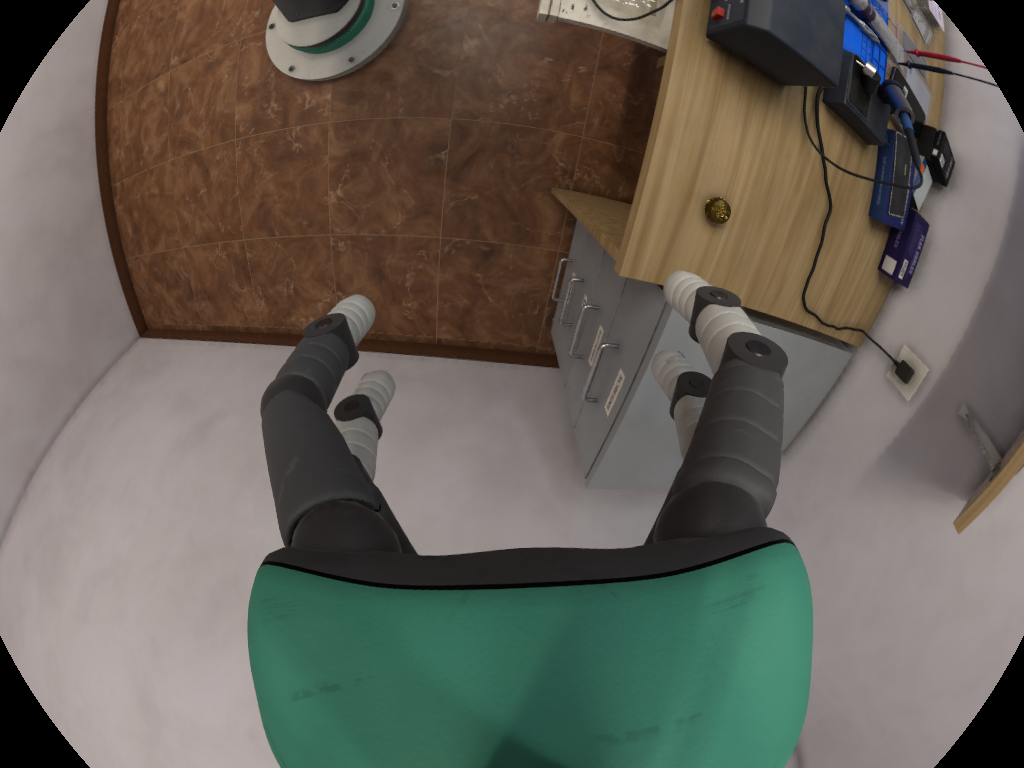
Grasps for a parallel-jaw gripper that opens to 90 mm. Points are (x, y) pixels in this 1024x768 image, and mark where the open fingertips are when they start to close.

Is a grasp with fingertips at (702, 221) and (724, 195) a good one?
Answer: Yes

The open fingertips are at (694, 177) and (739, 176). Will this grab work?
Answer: No

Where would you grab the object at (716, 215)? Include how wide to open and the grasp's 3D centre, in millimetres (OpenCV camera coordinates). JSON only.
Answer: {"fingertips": [[707, 227], [721, 190]], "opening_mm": 54, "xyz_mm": [256, -220, 343]}

